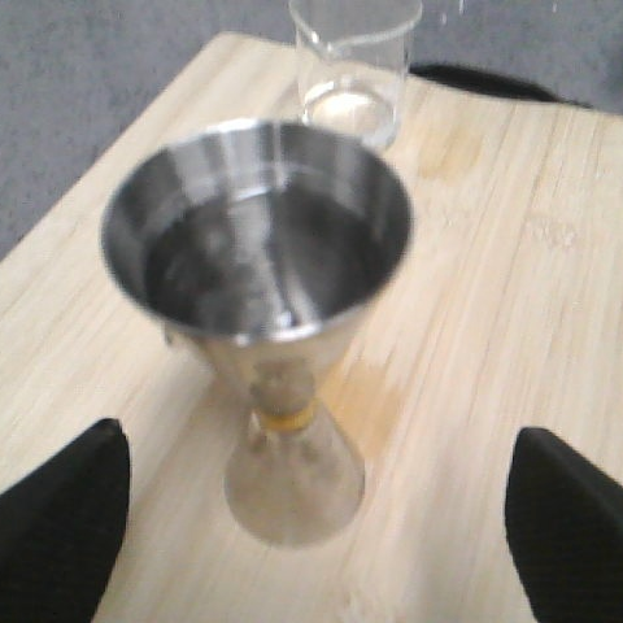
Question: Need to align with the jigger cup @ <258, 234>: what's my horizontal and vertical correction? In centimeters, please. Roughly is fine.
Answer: left: 1, then up: 3

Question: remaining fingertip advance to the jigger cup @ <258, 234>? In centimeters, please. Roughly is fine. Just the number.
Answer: 3

